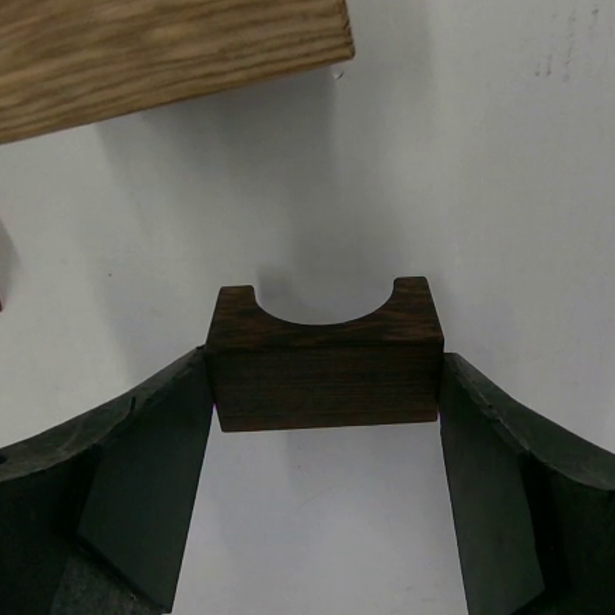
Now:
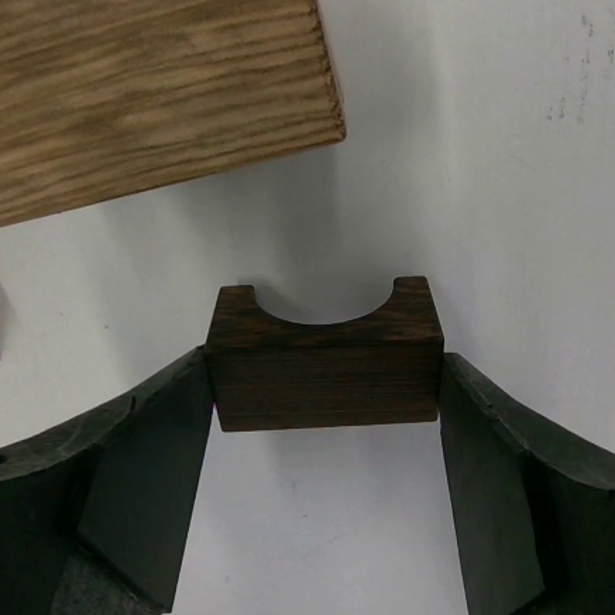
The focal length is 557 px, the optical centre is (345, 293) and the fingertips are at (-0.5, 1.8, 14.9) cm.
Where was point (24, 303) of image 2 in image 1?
[28, 247]
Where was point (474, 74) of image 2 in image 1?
[467, 29]
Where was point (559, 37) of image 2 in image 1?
out of view
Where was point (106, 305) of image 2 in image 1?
[110, 254]
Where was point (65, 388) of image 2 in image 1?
[68, 339]
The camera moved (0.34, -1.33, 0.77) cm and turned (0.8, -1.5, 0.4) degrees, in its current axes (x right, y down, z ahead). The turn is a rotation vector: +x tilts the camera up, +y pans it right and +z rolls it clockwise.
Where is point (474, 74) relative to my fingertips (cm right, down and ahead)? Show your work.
Match in image 1: (467, 29)
Lens distortion: small
With the camera's turn undone = (467, 29) rotated by (-0.8, 1.5, -0.4) degrees = (480, 36)
Disparity in y = 36 - 74 = -38 px
Pixels from centre = 36 - 293 = -257 px
Depth = (focal length · move down - pixels from centre · move ahead) / disparity = (557 · (-1.33) - (-257) · 0.77) / (-38) = (-740.81 - (-197.89)) / (-38) = -542.92 / (-38) = 14.3 cm
Right of the camera = (x - centre x) · depth / focal length = (474 - 345) · 14.3 / 557 = 3.3 cm
Down from the camera = (y - centre y) · depth / focal length = (74 - 293) · 14.3 / 557 = -5.6 cm
Offset = (right, down, depth) - fingertips = (3.3, -5.6, 14.3) - (-0.5, 1.8, 14.9) = (3.8, -7.4, -0.6) cm
Is that point where the fingertips would close? no
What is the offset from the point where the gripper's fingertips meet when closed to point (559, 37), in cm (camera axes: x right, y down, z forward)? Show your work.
Match in image 1: out of view, so can't triangulate
Estimated depth ≈ 13.9 cm
Right of the camera = (x - centre x) · depth / focal length = (559 - 345) · 13.9 / 557 = 5.3 cm
Down from the camera = (y - centre y) · depth / focal length = (37 - 293) · 13.9 / 557 = -6.4 cm
Offset = (right, down, depth) - fingertips = (5.3, -6.4, 13.9) - (-0.5, 1.8, 14.9) = (5.8, -8.2, -1.0) cm
Is that point where the fingertips would close? no
